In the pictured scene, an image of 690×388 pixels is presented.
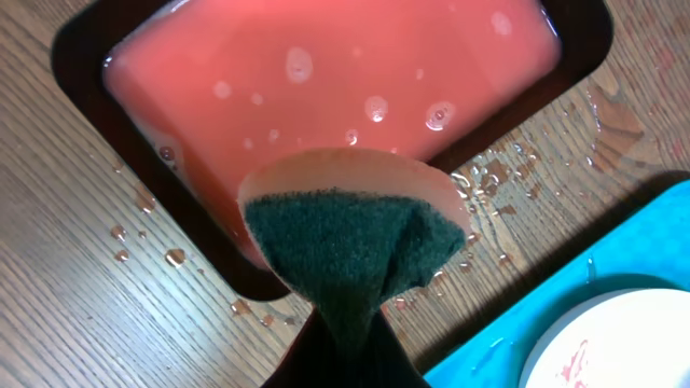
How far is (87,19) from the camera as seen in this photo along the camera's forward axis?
18.0 cm

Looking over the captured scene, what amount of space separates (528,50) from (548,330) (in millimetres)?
207

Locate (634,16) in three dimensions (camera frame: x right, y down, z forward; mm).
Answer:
(200, -124, 241)

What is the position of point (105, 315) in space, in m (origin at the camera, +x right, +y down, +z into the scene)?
(-0.169, 0.084, 0.243)

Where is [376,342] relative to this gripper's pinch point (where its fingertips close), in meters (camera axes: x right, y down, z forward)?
(0.007, -0.005, -0.026)

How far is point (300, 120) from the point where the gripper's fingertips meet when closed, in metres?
0.16

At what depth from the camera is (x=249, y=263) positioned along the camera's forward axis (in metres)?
0.23

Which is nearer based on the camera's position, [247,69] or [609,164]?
[247,69]

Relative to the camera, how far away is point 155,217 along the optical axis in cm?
23.6

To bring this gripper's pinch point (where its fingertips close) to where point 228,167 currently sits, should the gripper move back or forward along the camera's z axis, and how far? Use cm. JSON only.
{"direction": "forward", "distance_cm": 13.3}

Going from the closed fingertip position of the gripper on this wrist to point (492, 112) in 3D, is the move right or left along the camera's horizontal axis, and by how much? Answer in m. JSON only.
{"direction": "right", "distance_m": 0.099}

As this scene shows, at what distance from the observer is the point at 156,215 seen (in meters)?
0.24

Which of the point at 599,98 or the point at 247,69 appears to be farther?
the point at 599,98

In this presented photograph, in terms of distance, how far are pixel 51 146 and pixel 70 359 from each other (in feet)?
0.49

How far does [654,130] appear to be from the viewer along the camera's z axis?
25.4 cm

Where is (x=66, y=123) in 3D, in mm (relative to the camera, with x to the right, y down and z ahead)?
(-180, -46, 223)

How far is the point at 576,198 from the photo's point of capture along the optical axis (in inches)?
10.15

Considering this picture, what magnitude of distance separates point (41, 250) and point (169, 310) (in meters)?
0.09

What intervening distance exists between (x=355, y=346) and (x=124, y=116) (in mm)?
215

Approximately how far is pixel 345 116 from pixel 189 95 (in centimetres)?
10.0

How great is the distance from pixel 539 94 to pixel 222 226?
0.22 m

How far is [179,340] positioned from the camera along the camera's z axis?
0.822ft

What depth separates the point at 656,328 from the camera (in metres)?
0.27

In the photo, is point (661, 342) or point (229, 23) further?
point (661, 342)

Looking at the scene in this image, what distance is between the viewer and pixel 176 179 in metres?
0.22
